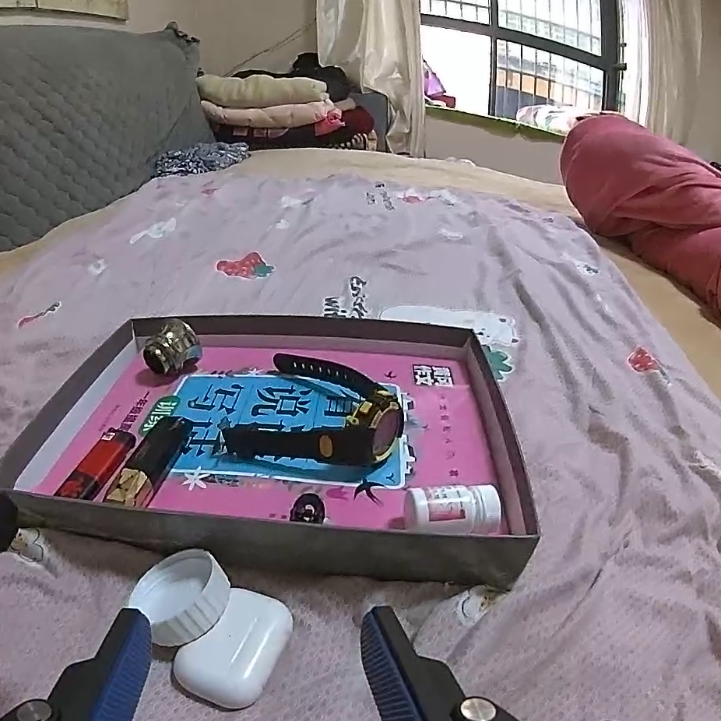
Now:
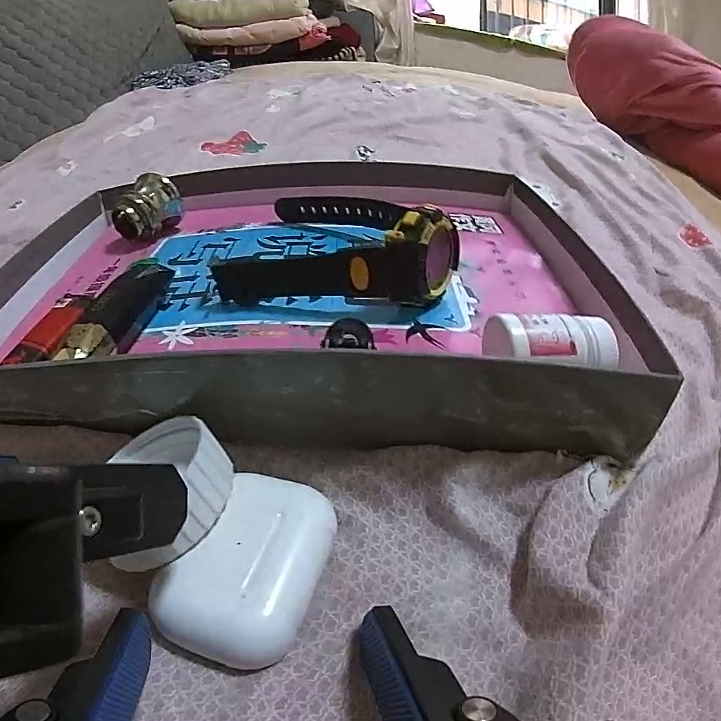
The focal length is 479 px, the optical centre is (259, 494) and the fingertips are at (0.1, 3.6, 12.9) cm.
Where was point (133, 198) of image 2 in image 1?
[161, 341]
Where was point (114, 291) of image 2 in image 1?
[151, 441]
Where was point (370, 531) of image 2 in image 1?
[314, 630]
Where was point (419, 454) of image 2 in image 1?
[350, 582]
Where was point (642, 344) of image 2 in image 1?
[524, 505]
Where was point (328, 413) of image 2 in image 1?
[292, 555]
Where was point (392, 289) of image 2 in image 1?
[348, 458]
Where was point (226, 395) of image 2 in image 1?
[227, 539]
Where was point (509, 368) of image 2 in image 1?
[410, 535]
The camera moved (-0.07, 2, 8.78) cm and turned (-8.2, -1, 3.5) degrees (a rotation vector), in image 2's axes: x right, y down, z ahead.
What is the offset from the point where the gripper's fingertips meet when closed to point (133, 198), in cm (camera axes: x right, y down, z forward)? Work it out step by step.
Same point in image 1: (161, 341)
Lens distortion: too large to triangulate
Depth by eye ~ 24.7 cm
Right of the camera ~ -7.8 cm
Down from the camera ~ -18.3 cm
Offset = (right, down, depth) - fingertips = (-7.8, -18.3, 24.7) - (0.1, 3.6, 12.9) = (-7.9, -21.9, 11.8) cm
Between the fingers? no
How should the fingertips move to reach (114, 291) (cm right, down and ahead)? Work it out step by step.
Same point in image 1: (151, 441)
Lens distortion: too large to triangulate
Depth by eye ~ 18.5 cm
Right of the camera ~ -6.2 cm
Down from the camera ~ -8.7 cm
Offset = (right, down, depth) - fingertips = (-6.2, -8.7, 18.5) - (0.1, 3.6, 12.9) = (-6.3, -12.3, 5.6) cm
Between the fingers? no
